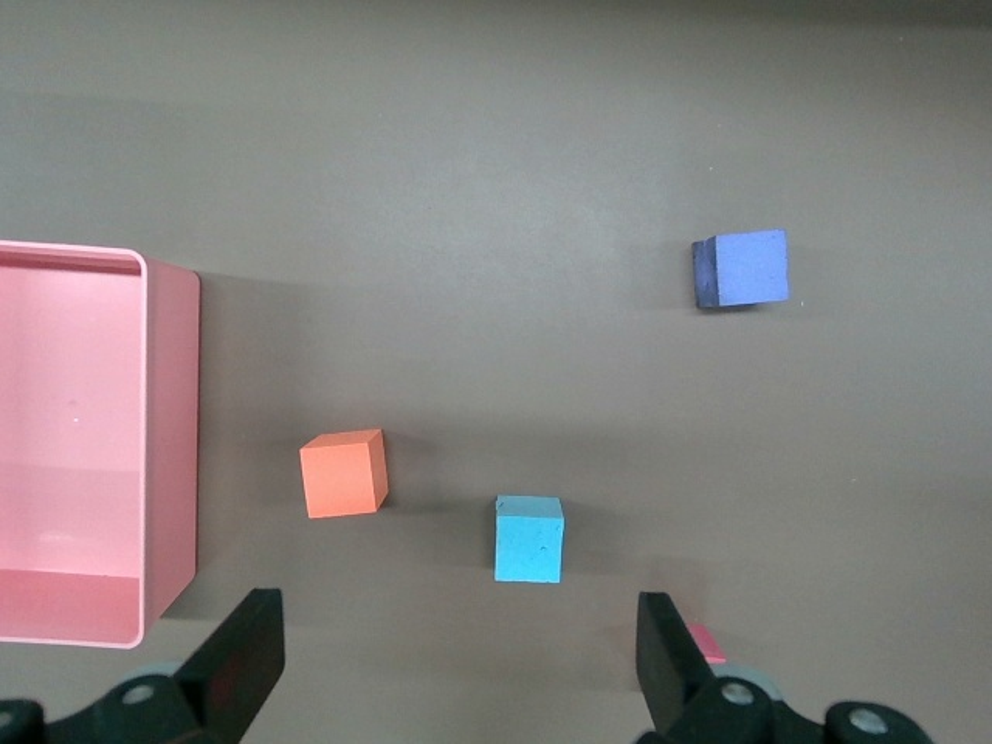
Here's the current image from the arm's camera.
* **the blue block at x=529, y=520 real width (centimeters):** 5.6
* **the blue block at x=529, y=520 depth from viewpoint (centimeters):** 51.9
